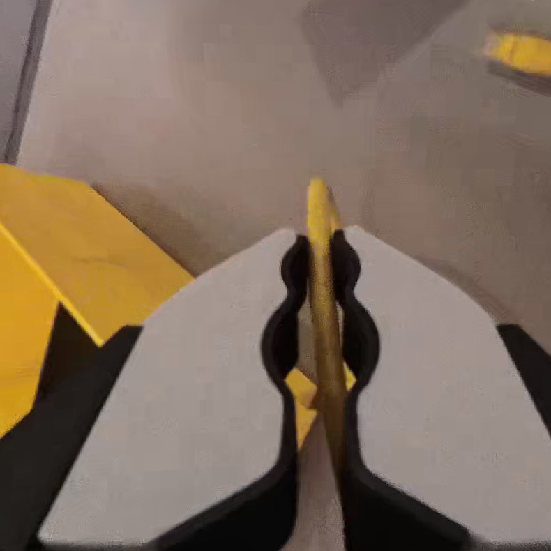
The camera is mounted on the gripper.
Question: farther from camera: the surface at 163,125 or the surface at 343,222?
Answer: The surface at 163,125, it's more distant.

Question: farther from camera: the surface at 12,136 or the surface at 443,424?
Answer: The surface at 12,136, it's more distant.

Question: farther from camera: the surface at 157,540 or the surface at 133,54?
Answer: The surface at 133,54, it's more distant.

